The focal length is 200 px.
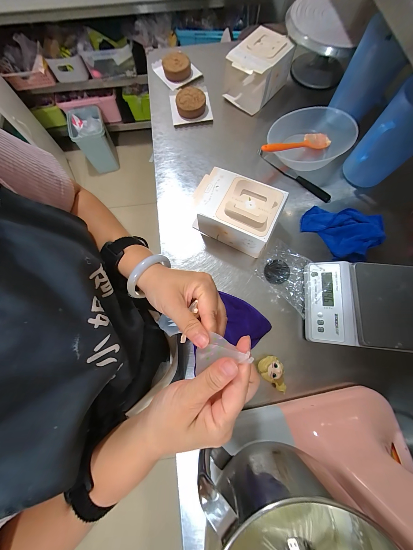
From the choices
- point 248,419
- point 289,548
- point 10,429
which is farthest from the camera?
point 248,419

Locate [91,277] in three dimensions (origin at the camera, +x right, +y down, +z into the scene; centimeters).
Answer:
(-12.3, 0.2, 21.5)

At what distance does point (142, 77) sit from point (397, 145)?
1.568 m

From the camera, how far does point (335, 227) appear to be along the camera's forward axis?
544mm

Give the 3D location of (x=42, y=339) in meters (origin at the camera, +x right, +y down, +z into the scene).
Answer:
(-0.132, 0.052, 0.162)

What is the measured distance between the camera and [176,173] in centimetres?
61.2

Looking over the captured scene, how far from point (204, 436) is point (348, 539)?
0.365 meters

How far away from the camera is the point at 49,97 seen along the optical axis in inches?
58.29

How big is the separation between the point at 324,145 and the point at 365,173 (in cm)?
15.6

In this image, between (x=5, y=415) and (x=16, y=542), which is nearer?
(x=5, y=415)

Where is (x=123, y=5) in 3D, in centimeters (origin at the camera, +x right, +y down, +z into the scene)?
(-46.0, -149.4, 110.8)

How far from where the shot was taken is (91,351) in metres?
0.202

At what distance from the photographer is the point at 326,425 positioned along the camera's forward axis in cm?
38.1

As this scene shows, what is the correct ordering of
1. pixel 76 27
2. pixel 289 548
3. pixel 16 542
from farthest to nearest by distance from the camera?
pixel 76 27, pixel 289 548, pixel 16 542

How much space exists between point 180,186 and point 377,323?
1.982ft

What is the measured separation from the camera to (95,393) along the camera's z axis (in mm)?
190

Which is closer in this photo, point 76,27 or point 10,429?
point 10,429

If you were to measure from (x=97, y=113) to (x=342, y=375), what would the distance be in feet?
6.778

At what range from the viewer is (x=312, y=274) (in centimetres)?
48.3

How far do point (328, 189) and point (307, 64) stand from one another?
51.0 cm

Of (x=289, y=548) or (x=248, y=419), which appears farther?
(x=248, y=419)

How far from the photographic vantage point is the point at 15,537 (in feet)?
0.582

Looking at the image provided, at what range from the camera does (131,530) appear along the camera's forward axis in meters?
1.288
